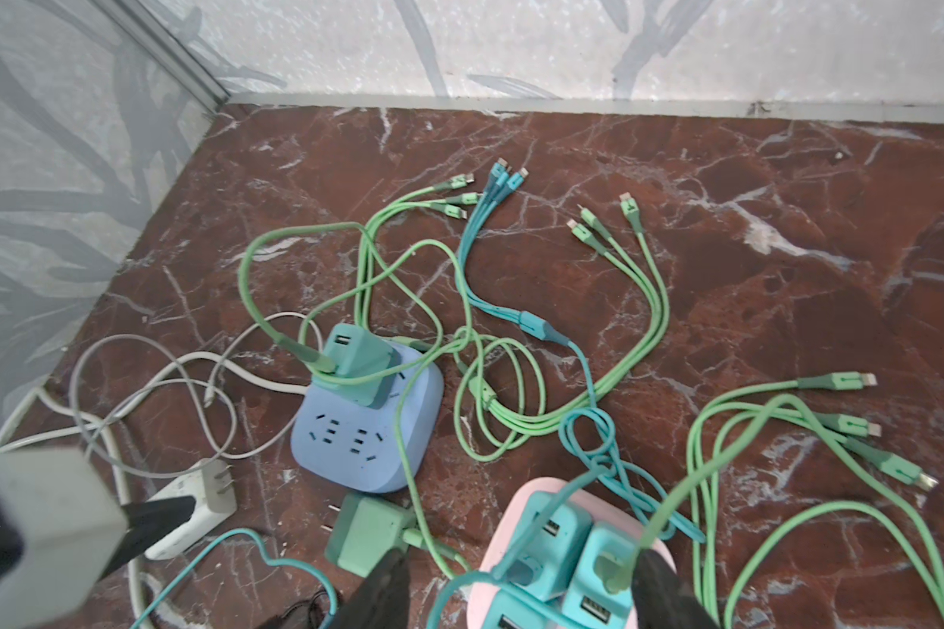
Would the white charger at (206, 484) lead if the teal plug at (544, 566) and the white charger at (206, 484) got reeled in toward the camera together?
no
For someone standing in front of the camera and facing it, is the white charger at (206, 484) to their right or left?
right
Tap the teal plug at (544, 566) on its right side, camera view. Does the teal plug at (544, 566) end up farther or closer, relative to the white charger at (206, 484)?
closer
